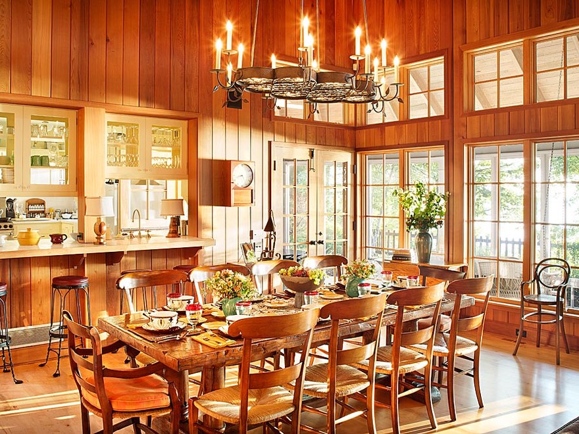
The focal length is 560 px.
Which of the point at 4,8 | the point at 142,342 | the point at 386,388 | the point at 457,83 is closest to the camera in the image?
the point at 142,342

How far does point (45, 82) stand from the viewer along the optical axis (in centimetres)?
518

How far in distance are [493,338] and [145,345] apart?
420 cm

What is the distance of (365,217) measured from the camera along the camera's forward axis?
7564 millimetres

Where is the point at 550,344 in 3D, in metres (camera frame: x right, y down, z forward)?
(2.62, 1.29, 5.63)

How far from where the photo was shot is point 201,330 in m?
3.12

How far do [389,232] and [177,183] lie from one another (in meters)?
2.91

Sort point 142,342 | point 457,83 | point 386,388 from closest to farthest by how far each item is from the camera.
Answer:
point 142,342 < point 386,388 < point 457,83

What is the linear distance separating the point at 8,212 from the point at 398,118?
5772 millimetres

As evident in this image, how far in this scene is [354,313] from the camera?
3.04 m

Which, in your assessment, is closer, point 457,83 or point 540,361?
point 540,361

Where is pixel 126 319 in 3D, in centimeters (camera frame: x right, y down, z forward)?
(-99, 62, 336)

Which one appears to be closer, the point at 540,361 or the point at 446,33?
the point at 540,361

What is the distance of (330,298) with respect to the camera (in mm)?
3957

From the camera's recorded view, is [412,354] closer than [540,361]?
Yes

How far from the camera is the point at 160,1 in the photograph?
5.91 metres

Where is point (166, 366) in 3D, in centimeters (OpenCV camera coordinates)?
(-64, 78, 289)

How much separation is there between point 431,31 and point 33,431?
5.76 m

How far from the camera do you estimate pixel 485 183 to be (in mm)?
6218

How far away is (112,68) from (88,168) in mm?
1052

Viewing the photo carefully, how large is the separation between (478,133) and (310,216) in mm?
2217

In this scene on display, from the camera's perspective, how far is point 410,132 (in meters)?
6.87

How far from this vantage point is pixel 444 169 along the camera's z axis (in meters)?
6.57
